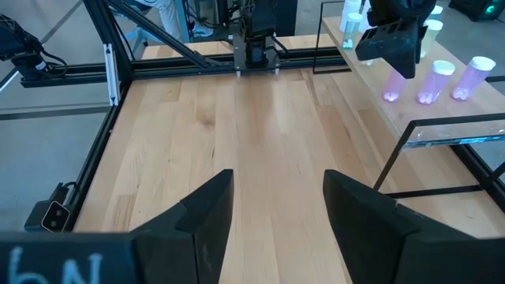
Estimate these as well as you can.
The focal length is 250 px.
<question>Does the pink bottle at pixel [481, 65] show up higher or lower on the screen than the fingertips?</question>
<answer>higher</answer>
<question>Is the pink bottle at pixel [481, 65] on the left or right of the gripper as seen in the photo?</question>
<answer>right</answer>
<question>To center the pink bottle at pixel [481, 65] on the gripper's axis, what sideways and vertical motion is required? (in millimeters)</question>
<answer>right by 307 mm, then up by 31 mm</answer>
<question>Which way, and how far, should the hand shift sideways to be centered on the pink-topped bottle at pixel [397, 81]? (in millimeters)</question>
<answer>right by 203 mm</answer>
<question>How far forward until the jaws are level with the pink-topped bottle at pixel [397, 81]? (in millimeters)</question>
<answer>280 mm</answer>
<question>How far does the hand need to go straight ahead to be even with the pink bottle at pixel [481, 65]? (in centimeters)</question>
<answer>26.4 cm</answer>
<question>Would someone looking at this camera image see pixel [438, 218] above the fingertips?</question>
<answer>no</answer>
